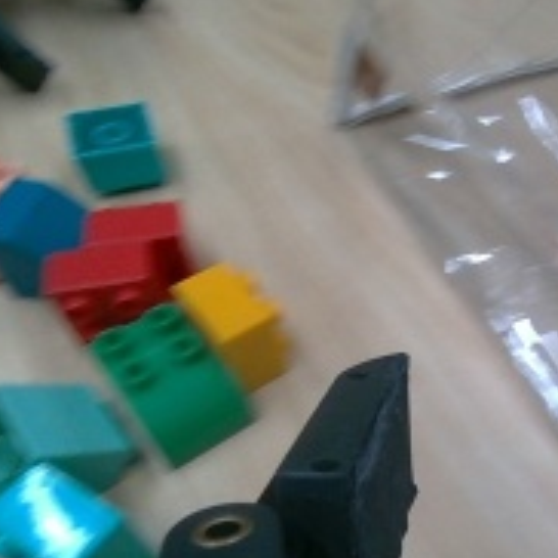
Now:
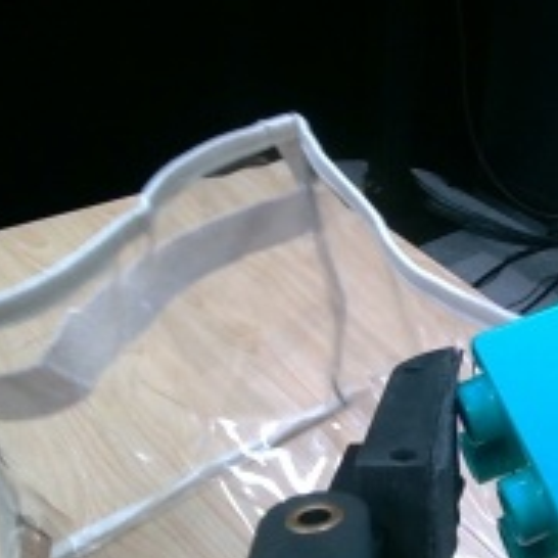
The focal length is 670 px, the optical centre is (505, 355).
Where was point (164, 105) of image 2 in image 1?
out of view
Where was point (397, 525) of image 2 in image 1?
on the gripper
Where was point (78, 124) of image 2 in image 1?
out of view
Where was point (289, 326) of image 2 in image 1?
out of view
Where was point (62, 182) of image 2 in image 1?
out of view
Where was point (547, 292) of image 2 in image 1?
out of view
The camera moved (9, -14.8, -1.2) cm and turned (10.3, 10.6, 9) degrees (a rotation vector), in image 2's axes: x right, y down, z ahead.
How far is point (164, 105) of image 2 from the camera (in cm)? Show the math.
Match in image 1: out of view, so can't triangulate
Depth ≈ 124.0 cm
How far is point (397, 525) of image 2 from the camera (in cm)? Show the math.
Match in image 1: it moves with the camera, so can't triangulate
Depth ≈ 7.2 cm
